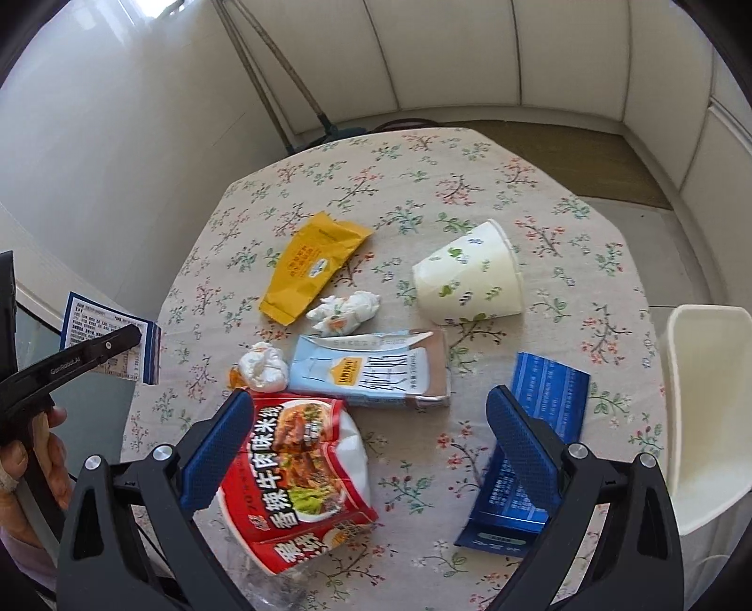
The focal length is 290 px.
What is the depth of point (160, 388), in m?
0.29
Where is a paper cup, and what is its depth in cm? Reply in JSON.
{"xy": [471, 278], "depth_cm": 20.5}
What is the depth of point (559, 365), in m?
0.15
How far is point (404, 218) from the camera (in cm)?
29.1
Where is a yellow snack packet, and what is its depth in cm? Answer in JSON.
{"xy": [322, 245], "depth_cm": 29.5}
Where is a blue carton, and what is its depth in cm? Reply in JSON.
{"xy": [505, 525], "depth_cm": 12.0}
